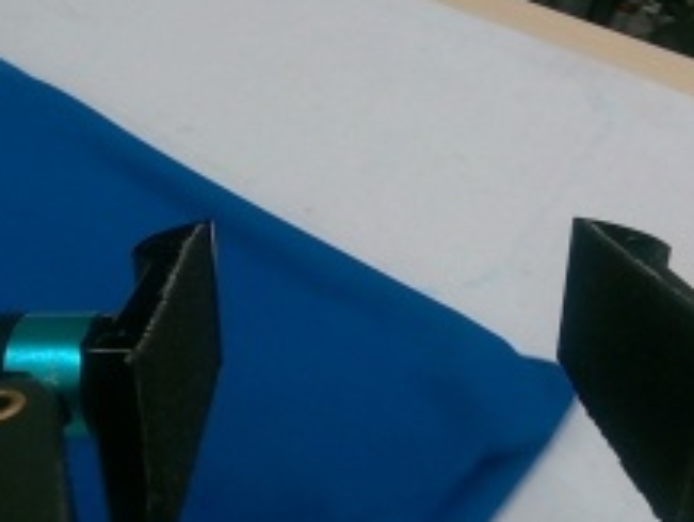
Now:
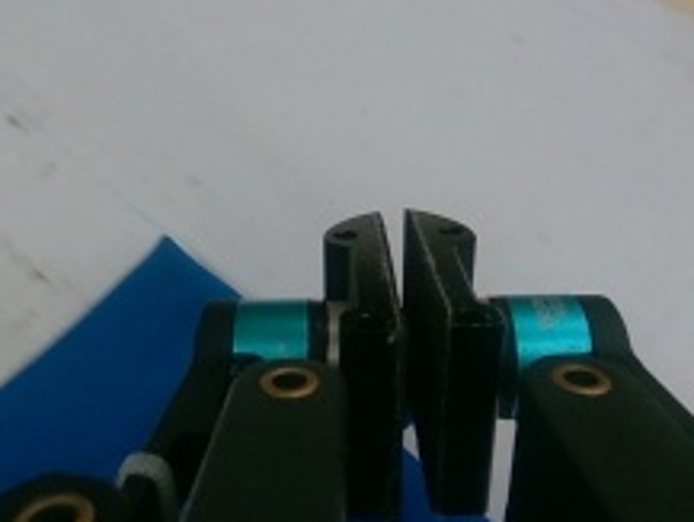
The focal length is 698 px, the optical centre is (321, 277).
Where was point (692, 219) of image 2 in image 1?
[560, 146]
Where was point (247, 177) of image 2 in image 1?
[229, 125]
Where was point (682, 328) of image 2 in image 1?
[563, 204]
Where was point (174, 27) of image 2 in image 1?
[156, 38]
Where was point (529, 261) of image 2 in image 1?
[450, 170]
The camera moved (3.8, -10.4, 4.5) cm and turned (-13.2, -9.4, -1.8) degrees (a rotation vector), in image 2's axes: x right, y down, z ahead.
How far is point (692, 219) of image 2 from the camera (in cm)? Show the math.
In image 1: (560, 146)
Lens distortion: small
Corrected for the turn = (560, 146) rotated by (13.2, 9.4, 1.8) degrees = (730, -39)
Disparity in y = -39 - 219 = -258 px
Pixels from centre = -39 - 277 = -316 px
Depth = (focal length * move down - pixels from centre * move ahead) / disparity = (698 * (-10.4) - (-316) * 4.5) / (-258) = (-7259.2 - (-1422)) / (-258) = -5837.2 / (-258) = 22.6 cm
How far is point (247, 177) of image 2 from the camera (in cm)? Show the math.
In image 1: (229, 125)
Lens distortion: small
Corrected for the turn = (229, 125) rotated by (13.2, 9.4, 1.8) degrees = (350, -55)
Disparity in y = -55 - 177 = -232 px
Pixels from centre = -55 - 277 = -332 px
Depth = (focal length * move down - pixels from centre * move ahead) / disparity = (698 * (-10.4) - (-332) * 4.5) / (-232) = (-7259.2 - (-1494)) / (-232) = -5765.2 / (-232) = 24.8 cm
